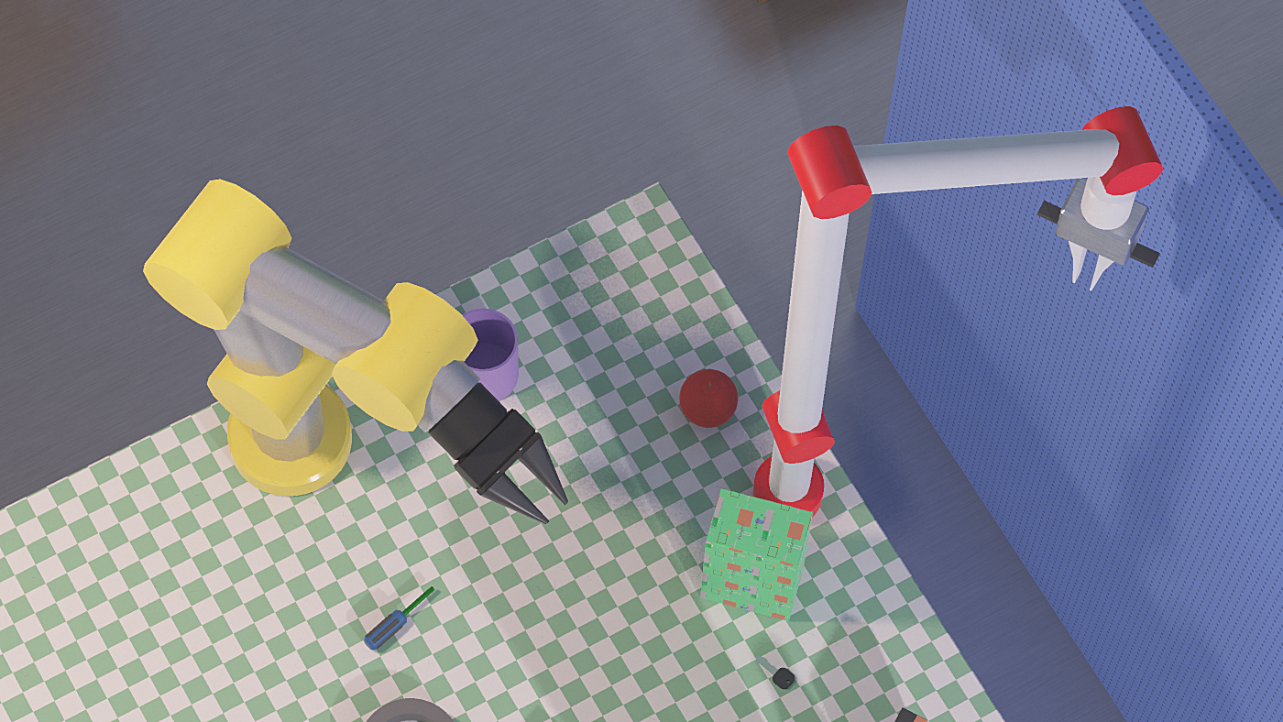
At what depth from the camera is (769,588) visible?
380.0cm

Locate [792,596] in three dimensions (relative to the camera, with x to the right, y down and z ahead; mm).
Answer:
(162, 253, 3804)

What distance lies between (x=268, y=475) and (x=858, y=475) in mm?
1068

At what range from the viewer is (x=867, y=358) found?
4.773 meters

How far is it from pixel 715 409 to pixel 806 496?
14.0cm

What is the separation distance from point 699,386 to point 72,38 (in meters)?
1.427

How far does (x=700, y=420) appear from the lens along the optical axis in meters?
3.928

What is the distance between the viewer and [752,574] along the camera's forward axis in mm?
3778

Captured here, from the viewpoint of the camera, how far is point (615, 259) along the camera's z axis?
13.293ft

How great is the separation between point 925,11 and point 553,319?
54.9cm

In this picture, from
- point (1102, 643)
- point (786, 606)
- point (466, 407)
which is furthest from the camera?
point (1102, 643)

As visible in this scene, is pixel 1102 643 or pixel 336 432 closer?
pixel 336 432

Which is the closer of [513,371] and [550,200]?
[513,371]

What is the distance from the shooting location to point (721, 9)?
16.390ft

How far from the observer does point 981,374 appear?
4450 millimetres

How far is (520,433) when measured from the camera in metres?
3.629

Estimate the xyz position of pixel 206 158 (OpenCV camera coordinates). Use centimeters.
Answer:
(-59.9, -27.8, 488.0)
